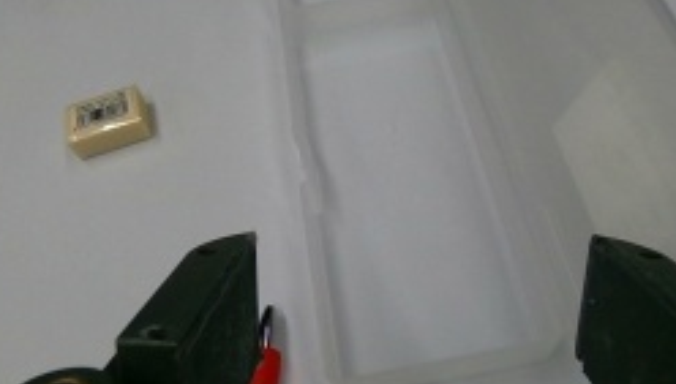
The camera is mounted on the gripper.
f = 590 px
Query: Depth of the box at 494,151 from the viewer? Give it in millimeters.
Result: Roughly 230 mm from the viewpoint.
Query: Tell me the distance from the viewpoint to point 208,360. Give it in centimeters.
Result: 7.6 cm or so.
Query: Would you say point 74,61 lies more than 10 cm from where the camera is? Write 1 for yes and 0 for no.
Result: 1
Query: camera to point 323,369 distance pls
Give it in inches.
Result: Depth: 7.6 in.
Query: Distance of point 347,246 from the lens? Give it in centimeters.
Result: About 21.7 cm.
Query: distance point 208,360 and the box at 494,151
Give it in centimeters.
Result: 17.6 cm or so.
